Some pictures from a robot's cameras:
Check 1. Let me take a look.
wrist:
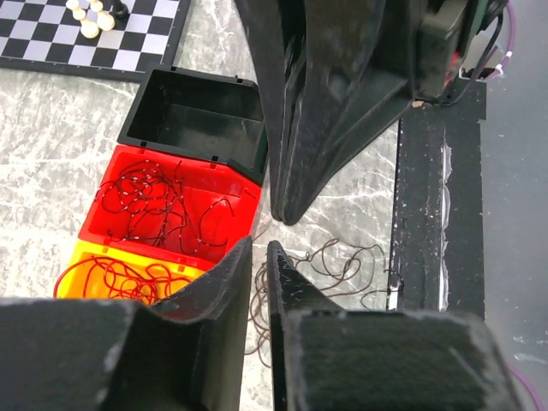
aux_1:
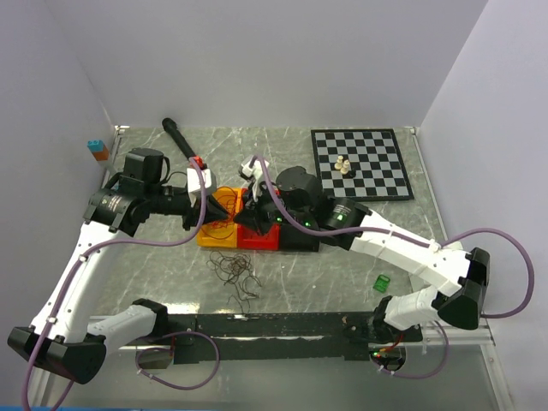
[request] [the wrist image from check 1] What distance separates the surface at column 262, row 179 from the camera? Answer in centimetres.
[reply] roughly 43.3 cm
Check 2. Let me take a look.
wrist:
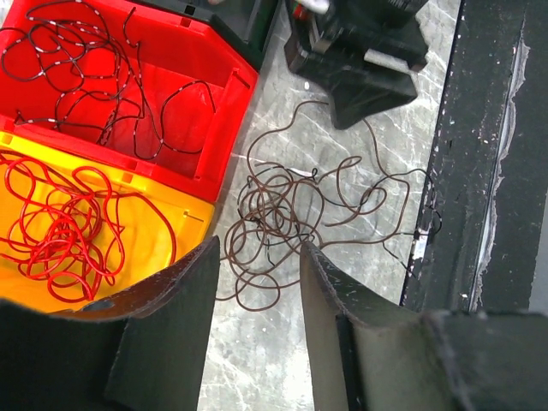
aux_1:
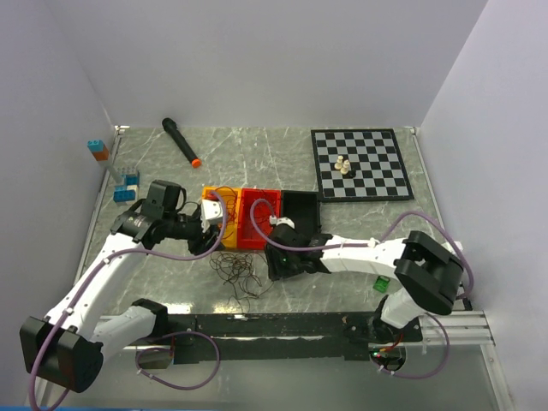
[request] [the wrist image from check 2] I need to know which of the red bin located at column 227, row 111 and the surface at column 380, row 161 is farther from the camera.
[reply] the surface at column 380, row 161
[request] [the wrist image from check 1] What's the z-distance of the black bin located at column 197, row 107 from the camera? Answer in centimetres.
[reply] roughly 49.5 cm
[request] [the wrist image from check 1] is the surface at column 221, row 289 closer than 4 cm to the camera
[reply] no
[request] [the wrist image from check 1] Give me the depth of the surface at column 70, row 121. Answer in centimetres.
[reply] roughly 50.0 cm
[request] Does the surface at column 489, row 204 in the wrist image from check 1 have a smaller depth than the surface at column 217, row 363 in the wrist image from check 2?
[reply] no
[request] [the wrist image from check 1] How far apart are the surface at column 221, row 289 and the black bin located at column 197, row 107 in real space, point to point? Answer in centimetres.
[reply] roughly 44.3 cm
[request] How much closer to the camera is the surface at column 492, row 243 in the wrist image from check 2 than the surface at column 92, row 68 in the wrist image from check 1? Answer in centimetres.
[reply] 18.6 cm
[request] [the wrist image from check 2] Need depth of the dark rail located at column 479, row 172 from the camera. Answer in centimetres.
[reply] roughly 32.5 cm
